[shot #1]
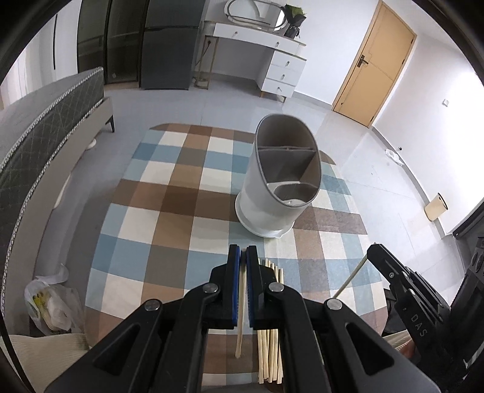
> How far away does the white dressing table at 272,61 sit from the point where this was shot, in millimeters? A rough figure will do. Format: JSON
{"result_mm": 1341}
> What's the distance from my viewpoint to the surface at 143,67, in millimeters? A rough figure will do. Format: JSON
{"result_mm": 1153}
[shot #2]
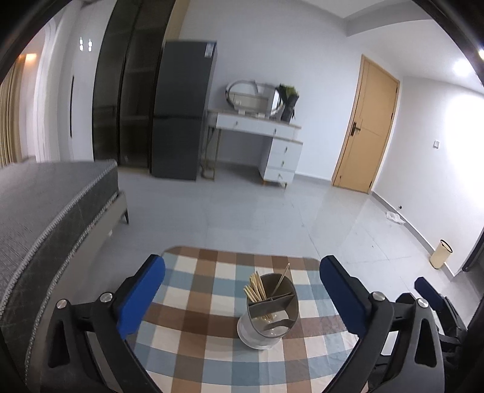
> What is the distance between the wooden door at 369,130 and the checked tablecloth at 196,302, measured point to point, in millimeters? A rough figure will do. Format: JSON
{"result_mm": 3067}
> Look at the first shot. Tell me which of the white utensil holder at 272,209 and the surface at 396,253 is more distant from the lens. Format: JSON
{"result": "surface at 396,253"}
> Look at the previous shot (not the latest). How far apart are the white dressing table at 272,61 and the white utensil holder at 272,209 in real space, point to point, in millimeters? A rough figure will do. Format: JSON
{"result_mm": 1762}
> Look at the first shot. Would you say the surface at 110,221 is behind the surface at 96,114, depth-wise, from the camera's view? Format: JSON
{"result": false}
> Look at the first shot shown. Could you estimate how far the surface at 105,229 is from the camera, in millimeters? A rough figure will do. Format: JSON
{"result_mm": 260}
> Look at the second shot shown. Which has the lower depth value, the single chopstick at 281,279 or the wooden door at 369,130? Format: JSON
{"result": "single chopstick"}
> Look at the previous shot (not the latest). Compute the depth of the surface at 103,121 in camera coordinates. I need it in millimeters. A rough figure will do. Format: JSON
{"result_mm": 741}
